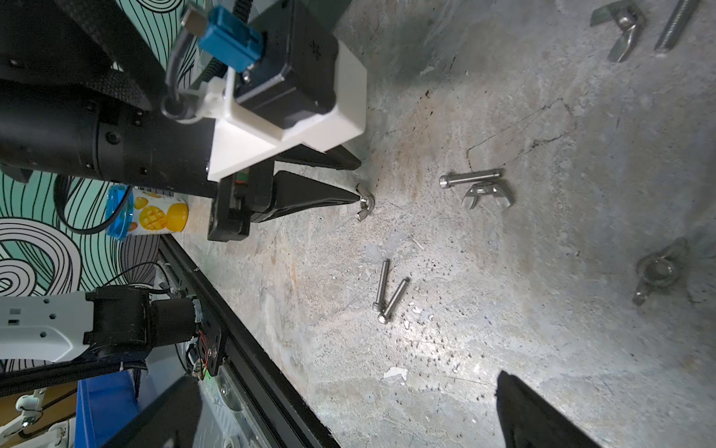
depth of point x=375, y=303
It's roughly 22.6 cm from the lens.

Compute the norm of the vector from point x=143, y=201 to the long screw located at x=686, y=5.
roughly 63.2 cm

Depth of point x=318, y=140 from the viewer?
13.3 cm.

